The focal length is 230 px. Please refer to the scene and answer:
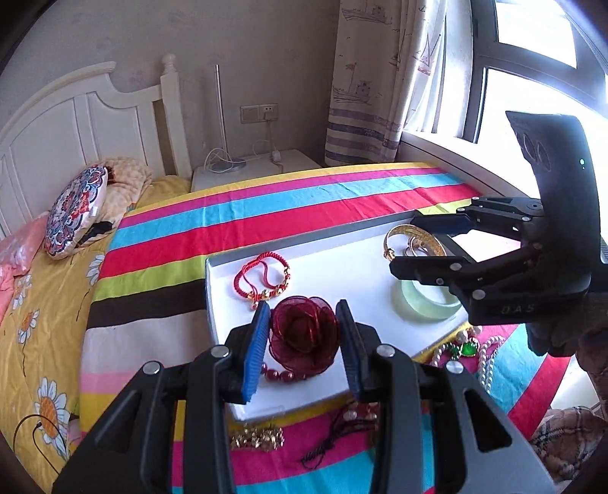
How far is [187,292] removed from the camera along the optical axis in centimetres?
23.7

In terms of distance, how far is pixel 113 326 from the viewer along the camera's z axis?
0.631 feet

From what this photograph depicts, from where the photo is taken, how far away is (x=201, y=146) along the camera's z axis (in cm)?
91.4

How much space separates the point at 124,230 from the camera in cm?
33.2

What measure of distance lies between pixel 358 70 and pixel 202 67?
634 mm

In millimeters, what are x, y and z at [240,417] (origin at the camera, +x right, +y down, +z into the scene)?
(-41, 108, 120)

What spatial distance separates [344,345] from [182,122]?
3.437 ft

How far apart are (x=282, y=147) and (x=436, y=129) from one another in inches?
28.09

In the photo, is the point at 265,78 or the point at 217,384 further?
the point at 265,78

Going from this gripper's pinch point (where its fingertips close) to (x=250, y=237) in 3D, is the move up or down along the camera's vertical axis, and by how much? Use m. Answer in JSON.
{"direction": "up", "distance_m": 0.052}

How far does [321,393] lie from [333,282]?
0.120 metres

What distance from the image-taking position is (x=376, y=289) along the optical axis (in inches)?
9.46

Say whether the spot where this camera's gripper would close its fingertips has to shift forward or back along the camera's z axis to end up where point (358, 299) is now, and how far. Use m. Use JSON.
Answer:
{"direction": "forward", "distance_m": 0.099}

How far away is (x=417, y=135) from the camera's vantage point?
0.634m

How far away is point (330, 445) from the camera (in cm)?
12.6

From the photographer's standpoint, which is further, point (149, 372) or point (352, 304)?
point (352, 304)

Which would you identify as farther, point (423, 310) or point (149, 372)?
point (423, 310)

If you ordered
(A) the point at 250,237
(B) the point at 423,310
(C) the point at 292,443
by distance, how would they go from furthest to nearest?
(A) the point at 250,237 > (B) the point at 423,310 > (C) the point at 292,443

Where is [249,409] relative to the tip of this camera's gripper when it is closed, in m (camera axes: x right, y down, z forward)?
(-0.039, 0.084, 0.012)

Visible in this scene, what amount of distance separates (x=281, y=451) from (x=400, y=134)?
2.605 feet

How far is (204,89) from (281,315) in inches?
41.33

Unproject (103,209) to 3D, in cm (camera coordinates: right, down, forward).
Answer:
(-66.6, -13.4, 56.0)

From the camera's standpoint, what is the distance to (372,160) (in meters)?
0.836

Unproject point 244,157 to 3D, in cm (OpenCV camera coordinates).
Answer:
(-27.3, -43.1, 101.2)

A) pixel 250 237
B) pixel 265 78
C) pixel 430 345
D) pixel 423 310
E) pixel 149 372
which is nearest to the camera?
pixel 149 372

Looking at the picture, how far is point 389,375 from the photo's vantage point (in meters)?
0.064

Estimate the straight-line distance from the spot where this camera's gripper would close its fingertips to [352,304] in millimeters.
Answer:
109
